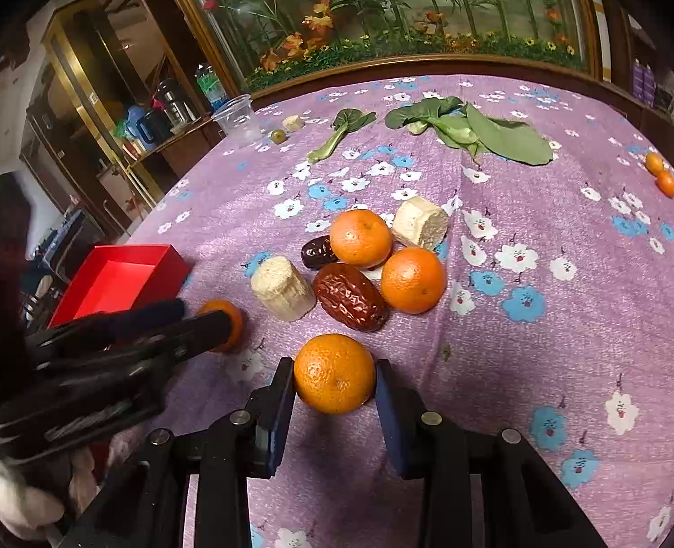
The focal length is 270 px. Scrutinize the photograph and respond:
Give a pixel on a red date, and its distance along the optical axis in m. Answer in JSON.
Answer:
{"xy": [350, 296], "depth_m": 0.135}

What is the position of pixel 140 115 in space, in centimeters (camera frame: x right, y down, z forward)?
(-121.2, -102.6, 115.4)

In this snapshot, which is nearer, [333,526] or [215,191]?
[333,526]

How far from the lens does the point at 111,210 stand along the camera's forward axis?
258.4cm

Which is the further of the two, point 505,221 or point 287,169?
point 287,169

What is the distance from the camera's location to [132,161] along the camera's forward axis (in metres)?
1.460

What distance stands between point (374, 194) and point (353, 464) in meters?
0.190

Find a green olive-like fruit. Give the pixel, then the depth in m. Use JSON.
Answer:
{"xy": [279, 136], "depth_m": 0.365}

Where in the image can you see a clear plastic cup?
(239,121)

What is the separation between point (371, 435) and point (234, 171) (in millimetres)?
376

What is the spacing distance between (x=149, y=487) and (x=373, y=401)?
0.101m

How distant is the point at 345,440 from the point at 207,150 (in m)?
1.594

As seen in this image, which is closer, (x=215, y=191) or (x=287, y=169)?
(x=287, y=169)

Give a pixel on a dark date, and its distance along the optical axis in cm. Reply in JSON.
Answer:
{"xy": [317, 252], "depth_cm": 17.3}

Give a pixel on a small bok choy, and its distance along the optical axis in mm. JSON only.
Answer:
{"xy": [338, 133], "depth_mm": 312}

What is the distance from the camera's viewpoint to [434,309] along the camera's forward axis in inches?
5.34

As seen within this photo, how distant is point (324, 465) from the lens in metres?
0.102

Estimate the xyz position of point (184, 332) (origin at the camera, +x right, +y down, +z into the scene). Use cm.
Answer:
(-7.2, 2.7, 11.2)

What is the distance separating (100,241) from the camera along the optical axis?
9.202 feet

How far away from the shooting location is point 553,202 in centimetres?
15.9

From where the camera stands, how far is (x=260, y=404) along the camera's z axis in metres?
0.080

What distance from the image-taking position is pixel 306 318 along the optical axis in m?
0.159
